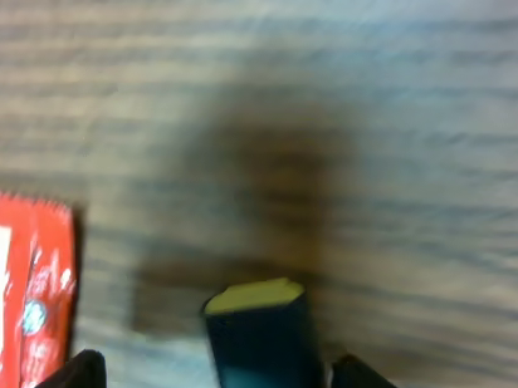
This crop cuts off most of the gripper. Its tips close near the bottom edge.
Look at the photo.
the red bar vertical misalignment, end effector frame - Up by 6 millimetres
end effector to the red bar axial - 14 millimetres
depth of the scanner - 88 millimetres
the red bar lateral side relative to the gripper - Left
